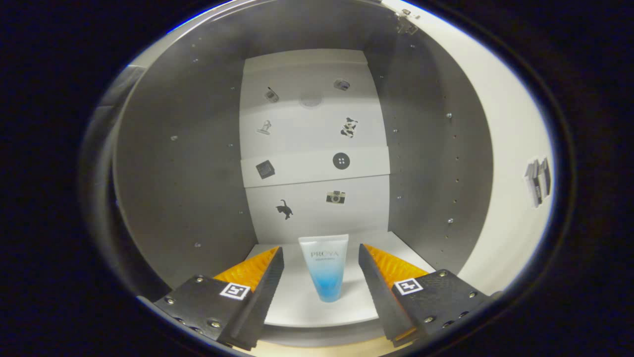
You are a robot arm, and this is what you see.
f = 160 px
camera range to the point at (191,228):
15 cm
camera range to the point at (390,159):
34 cm
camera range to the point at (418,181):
24 cm
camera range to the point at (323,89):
33 cm
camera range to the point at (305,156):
34 cm
